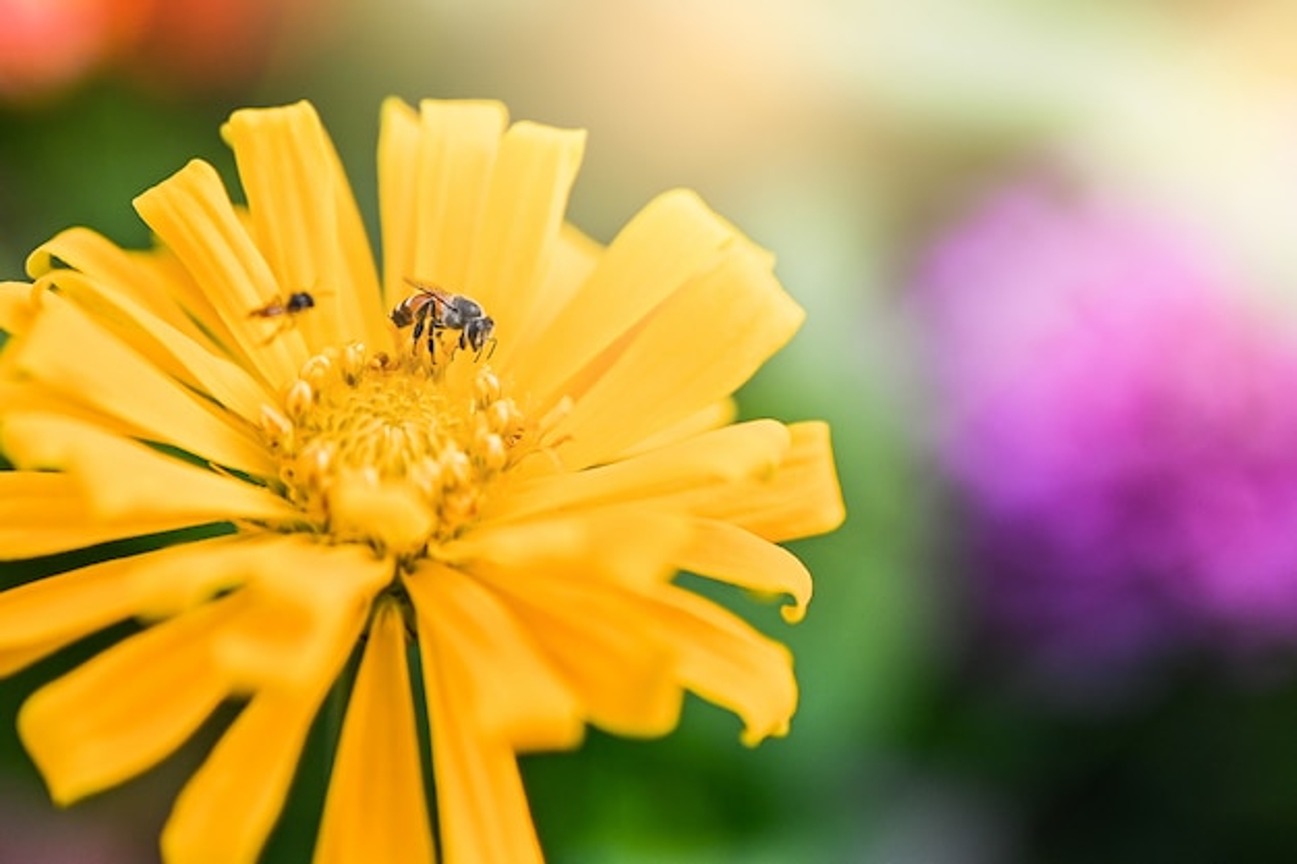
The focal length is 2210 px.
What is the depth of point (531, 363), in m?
0.202
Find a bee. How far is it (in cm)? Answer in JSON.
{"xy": [444, 318], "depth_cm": 19.5}
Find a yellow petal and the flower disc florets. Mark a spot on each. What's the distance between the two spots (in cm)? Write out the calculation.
Yellow petal: pixel (659, 471), depth ≈ 17.0 cm
Flower disc florets: pixel (392, 444), depth ≈ 18.6 cm
Gap across the image ≈ 2.2 cm
Depth gap = 18.6 - 17.0 = 1.6 cm
Total distance = √(gap across the image² + depth gap²) = √(2.2² + 1.6²) = 2.7 cm
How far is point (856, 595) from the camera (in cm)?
24.1
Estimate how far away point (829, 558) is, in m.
0.243
